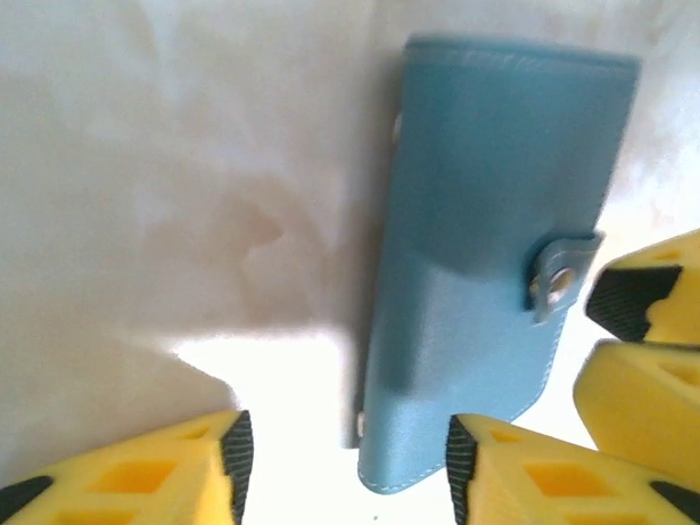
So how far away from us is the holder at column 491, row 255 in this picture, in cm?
9.3 centimeters

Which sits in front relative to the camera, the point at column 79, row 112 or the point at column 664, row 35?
The point at column 79, row 112

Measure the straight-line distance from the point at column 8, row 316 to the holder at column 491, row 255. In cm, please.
8.4 centimeters

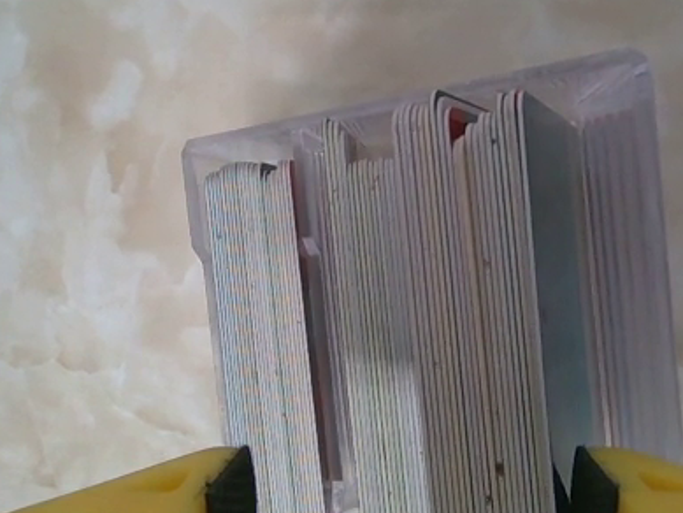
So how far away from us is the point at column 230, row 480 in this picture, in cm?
8.8 centimeters

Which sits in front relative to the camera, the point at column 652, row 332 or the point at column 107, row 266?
The point at column 652, row 332

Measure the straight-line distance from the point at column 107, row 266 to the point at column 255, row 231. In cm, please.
11.8 centimeters

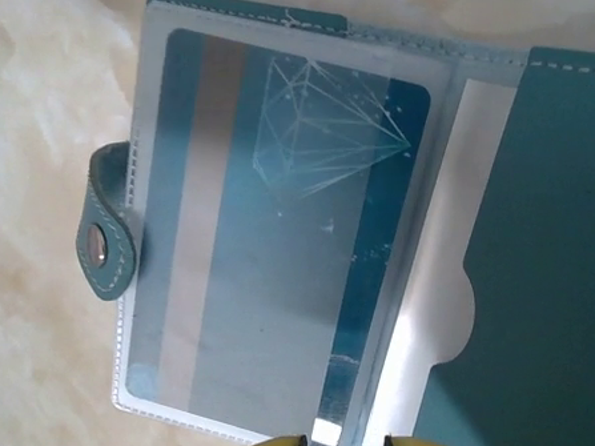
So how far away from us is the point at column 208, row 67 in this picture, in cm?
11.0 centimeters

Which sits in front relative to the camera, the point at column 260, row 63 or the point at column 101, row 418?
The point at column 260, row 63

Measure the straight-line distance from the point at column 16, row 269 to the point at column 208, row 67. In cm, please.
13.4 centimeters

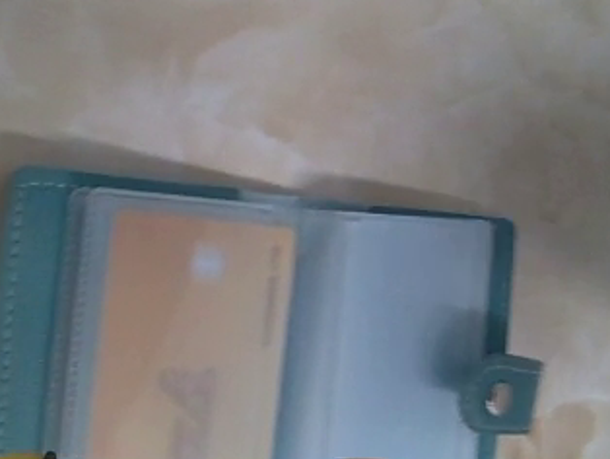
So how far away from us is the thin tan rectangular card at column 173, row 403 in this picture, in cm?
17.5 centimeters

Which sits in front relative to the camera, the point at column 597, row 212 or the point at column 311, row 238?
The point at column 311, row 238

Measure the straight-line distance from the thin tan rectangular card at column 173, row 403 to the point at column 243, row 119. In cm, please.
7.1 centimeters

